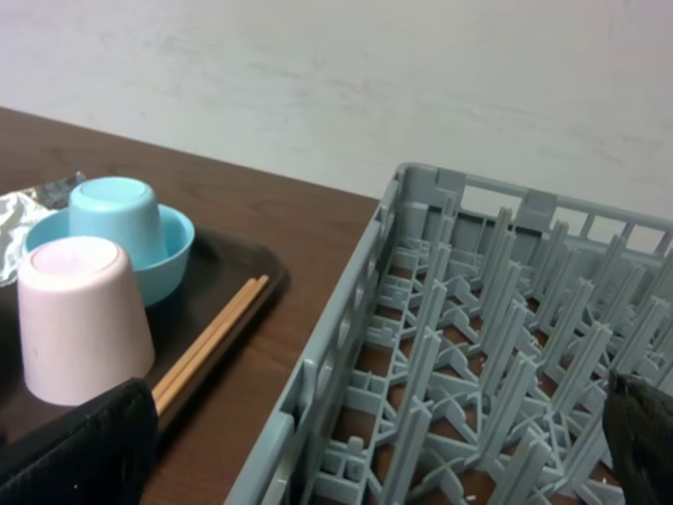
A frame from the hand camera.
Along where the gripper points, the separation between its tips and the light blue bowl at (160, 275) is 22.7 cm.
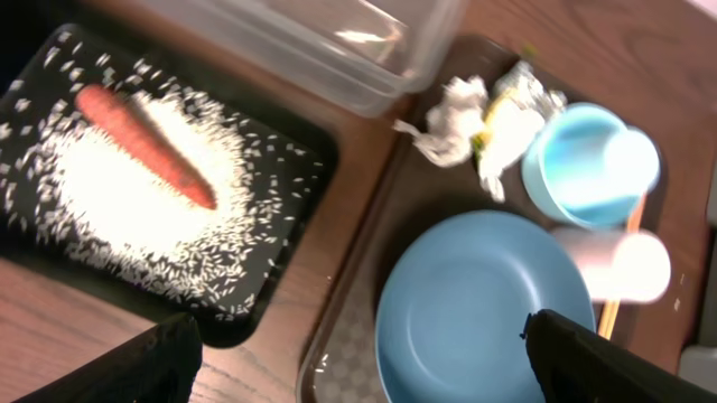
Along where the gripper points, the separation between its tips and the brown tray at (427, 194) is 25.0 cm.
